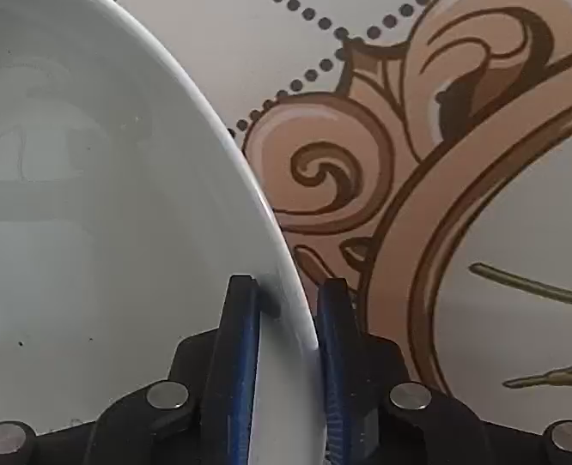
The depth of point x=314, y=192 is 5.5 in.
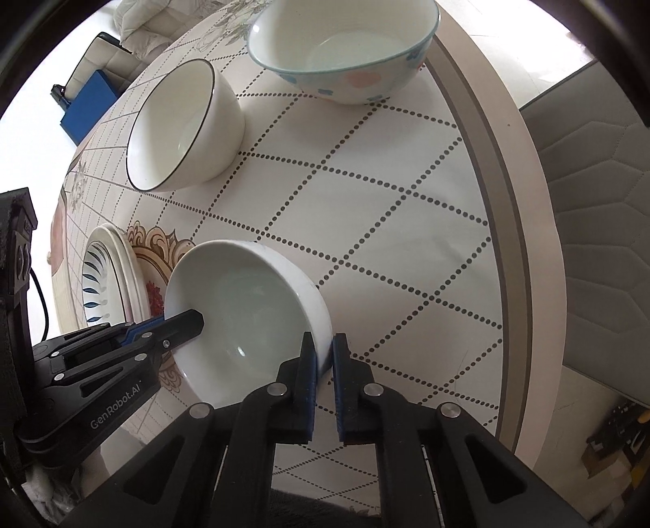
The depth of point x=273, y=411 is 2.6 in.
